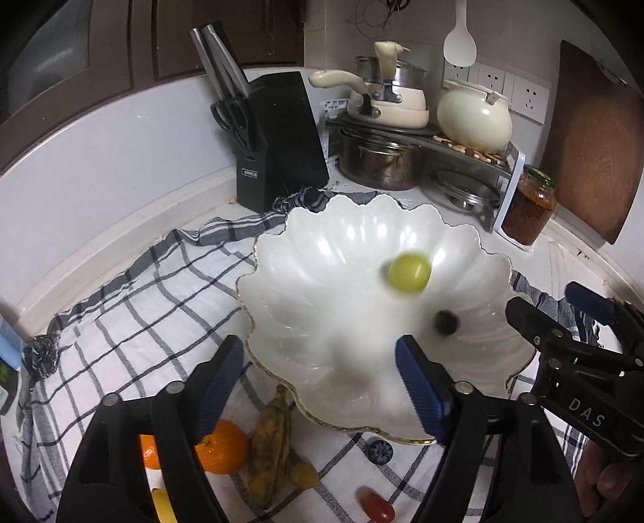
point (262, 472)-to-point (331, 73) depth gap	13.8 centimetres.
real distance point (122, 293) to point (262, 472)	29.2 centimetres.
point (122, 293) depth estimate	26.5 centimetres.
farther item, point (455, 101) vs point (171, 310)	Point (455, 101).
